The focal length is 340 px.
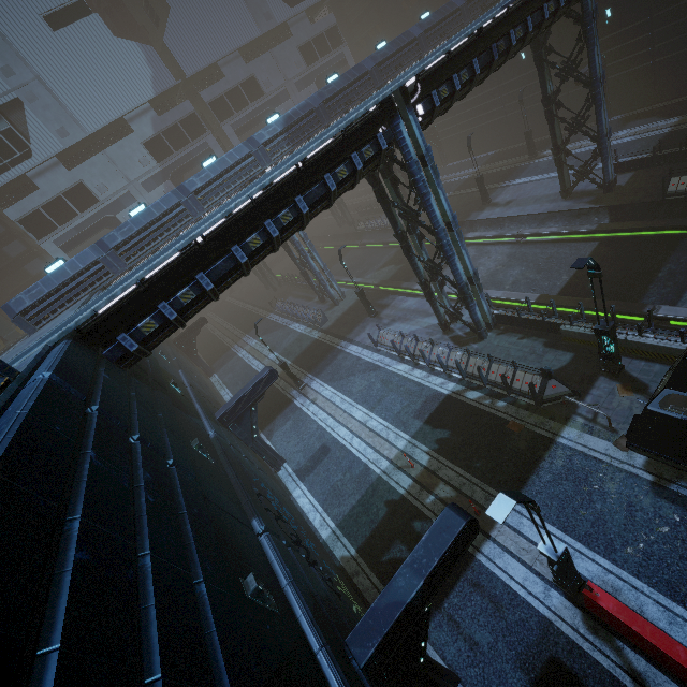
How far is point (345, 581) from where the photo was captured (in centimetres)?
1232

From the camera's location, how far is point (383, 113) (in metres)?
12.0

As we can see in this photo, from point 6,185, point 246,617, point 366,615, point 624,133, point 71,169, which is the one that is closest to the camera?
point 246,617

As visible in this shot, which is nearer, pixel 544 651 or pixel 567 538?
pixel 544 651

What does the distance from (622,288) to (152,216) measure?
87.9ft

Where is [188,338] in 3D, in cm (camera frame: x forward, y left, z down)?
(3181, 1437, -45)

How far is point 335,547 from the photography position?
13930 millimetres

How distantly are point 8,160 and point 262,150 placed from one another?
1264 inches

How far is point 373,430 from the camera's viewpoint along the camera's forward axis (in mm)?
17531

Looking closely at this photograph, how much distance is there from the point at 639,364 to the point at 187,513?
618 inches

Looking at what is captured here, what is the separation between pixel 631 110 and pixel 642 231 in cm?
1803

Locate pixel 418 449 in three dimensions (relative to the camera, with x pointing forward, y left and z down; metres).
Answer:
(15.31, -3.33, 4.71)

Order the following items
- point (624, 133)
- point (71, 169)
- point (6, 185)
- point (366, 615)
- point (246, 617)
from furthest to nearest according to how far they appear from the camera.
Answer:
1. point (71, 169)
2. point (6, 185)
3. point (624, 133)
4. point (366, 615)
5. point (246, 617)

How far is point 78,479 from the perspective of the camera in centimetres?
430

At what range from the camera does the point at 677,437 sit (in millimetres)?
9141

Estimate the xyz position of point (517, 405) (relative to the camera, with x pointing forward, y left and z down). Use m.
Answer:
(14.35, -7.29, 2.58)

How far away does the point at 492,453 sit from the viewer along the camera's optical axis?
13.4 m

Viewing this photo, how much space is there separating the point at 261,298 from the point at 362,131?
34.0m

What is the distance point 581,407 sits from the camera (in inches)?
509

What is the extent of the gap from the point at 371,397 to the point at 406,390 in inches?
82.3

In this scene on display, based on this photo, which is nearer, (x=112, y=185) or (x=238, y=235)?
(x=238, y=235)

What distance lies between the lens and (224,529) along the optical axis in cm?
723

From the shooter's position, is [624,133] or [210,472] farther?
[624,133]
